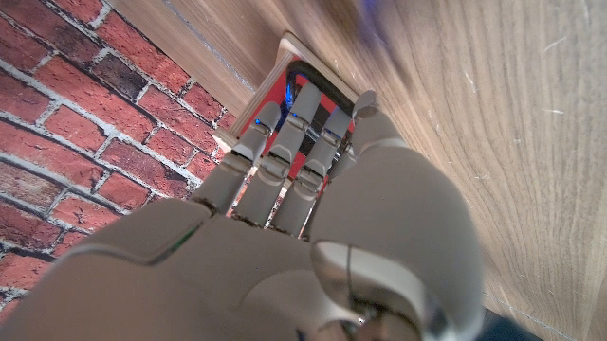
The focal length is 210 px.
What is the depth value of the spot at pixel 290,157? Round it.
Depth: 0.13 metres.
What's the z-distance of the spot at pixel 521,175 from the camera? Round it.
0.16 metres or so.
Estimate the distance between the camera and the spot at pixel 168,95. Round it.
Estimated at 0.50 metres.
So how far away from us is the spot at pixel 112,142 in this picture? Round it.
It's 0.47 metres away.
I want to know how far the spot at pixel 170,167 is from the camera. Round it.
About 0.54 metres from the camera.
Checking: how far is the spot at pixel 509,129 from my camera right now? Round it.
It's roughly 0.14 metres from the lens.
What distance is the spot at pixel 123,54 from the camera at? Round it.
The camera is 0.45 metres from the spot at pixel 123,54.
